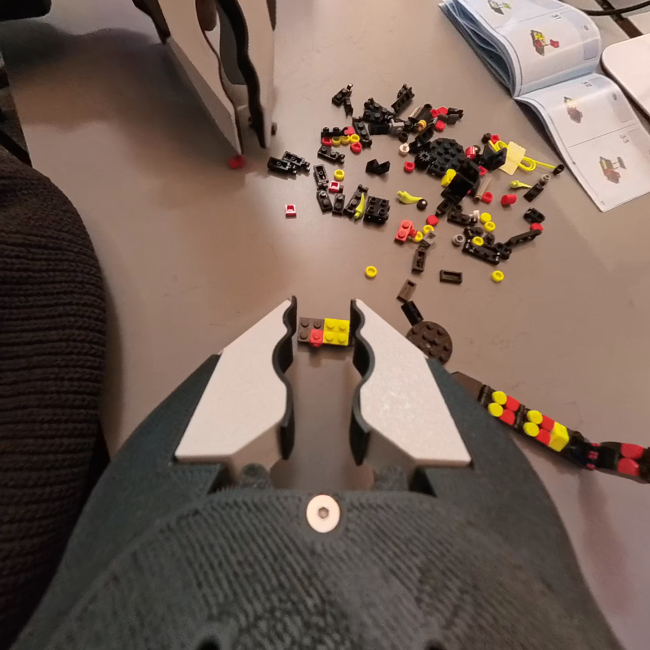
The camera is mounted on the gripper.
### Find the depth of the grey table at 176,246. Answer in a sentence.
The grey table at 176,246 appears at a camera distance of 18.8 centimeters.

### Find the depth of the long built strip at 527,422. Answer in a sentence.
The long built strip at 527,422 appears at a camera distance of 17.1 centimeters.

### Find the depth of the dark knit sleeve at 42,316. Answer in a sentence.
The dark knit sleeve at 42,316 appears at a camera distance of 13.9 centimeters.

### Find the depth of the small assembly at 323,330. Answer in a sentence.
The small assembly at 323,330 appears at a camera distance of 17.3 centimeters.

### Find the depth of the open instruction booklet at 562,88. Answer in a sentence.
The open instruction booklet at 562,88 appears at a camera distance of 25.7 centimeters.

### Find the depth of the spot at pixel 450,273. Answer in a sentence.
The spot at pixel 450,273 appears at a camera distance of 19.9 centimeters.

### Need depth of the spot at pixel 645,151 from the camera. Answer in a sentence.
The range from the camera to the spot at pixel 645,151 is 25.0 centimeters.

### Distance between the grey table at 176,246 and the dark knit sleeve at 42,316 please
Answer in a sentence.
Between the grey table at 176,246 and the dark knit sleeve at 42,316, the distance is 8.2 centimeters.

